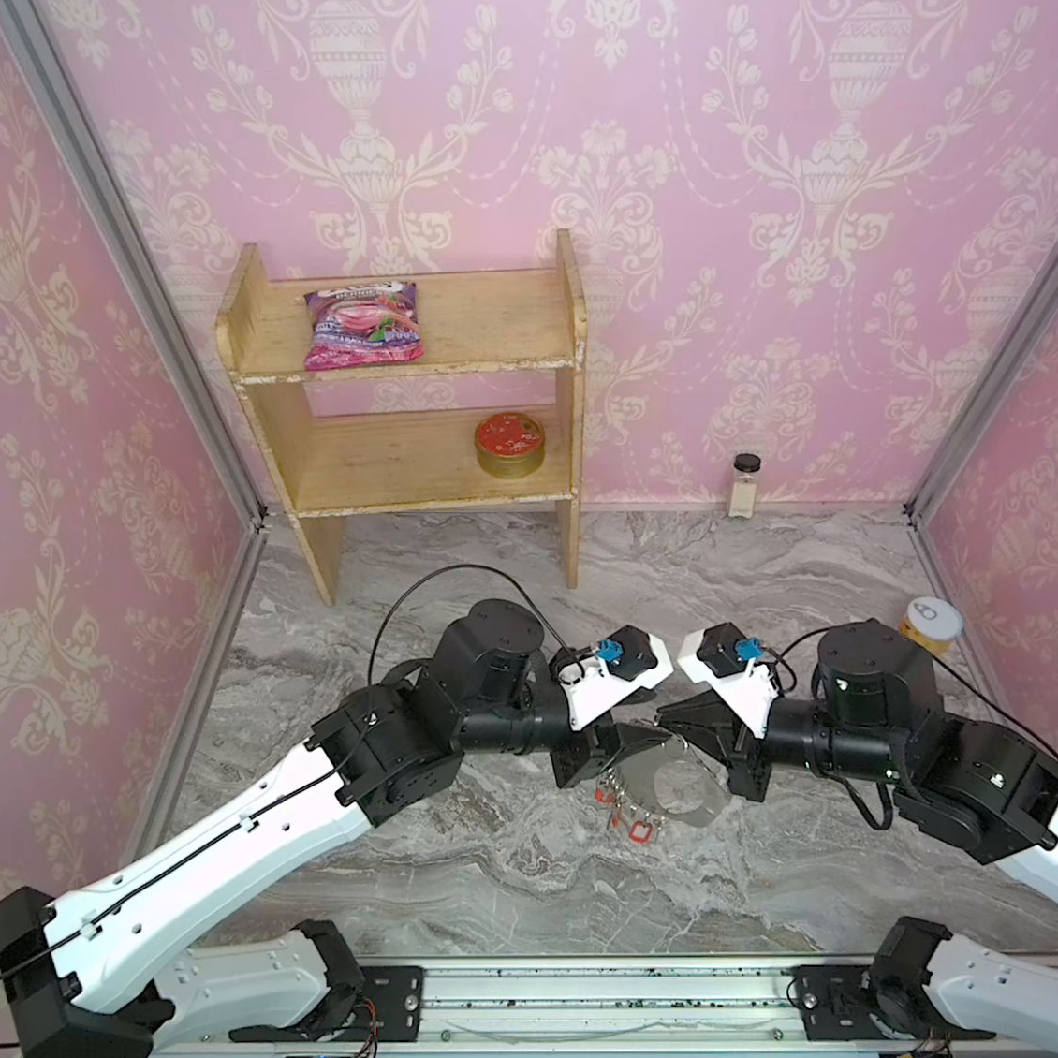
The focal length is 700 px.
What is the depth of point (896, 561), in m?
1.16
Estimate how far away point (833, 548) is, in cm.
118.0
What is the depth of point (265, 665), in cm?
103.6
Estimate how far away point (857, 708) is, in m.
0.48
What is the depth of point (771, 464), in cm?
119.6
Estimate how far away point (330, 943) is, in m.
0.67
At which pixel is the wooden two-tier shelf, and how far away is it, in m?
(330, 469), 0.990 m
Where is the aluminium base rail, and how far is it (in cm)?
(426, 1001), 76.4 cm
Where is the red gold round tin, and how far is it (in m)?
(508, 447), 0.965 m
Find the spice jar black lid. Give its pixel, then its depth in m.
(745, 465), 1.173 m
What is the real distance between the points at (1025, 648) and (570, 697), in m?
0.80
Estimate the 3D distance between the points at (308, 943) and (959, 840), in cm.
55.6
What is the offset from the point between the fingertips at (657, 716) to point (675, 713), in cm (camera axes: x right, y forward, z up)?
1.3, -1.6, 0.6
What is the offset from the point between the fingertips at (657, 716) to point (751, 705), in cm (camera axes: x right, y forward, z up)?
6.6, -6.2, 2.2
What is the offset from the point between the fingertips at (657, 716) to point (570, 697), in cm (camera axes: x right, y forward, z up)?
-8.0, -6.6, 2.8
